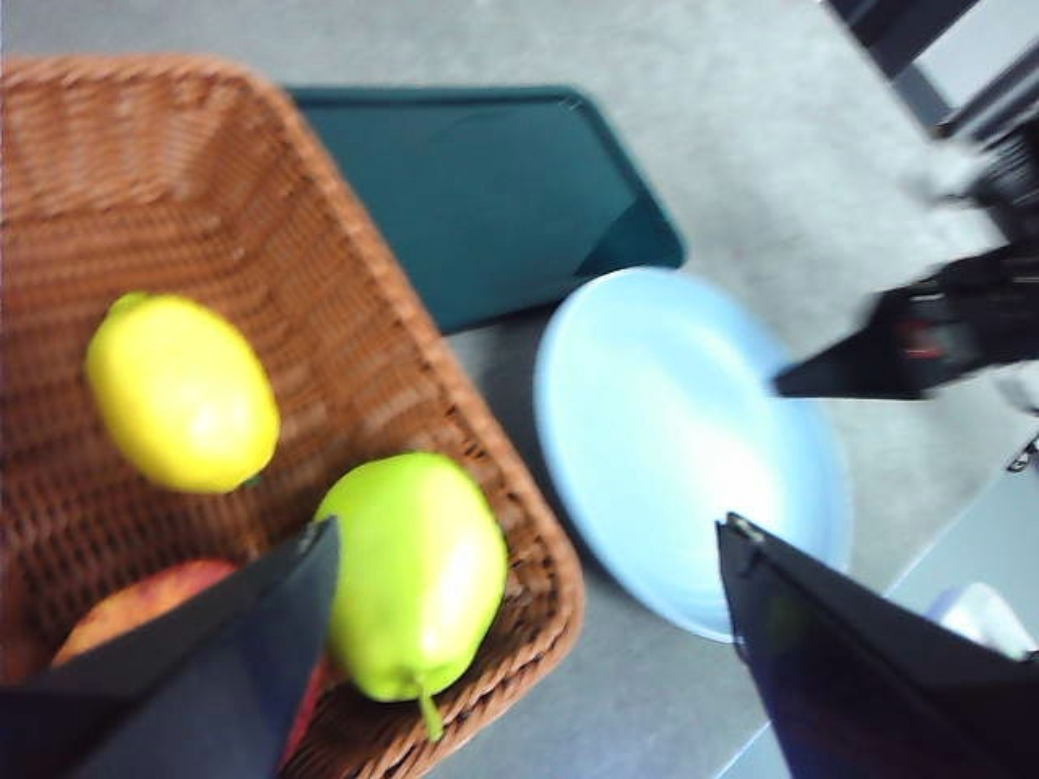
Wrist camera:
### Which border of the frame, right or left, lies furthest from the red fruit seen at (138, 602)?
right

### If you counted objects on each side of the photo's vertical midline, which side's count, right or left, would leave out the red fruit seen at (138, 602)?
right

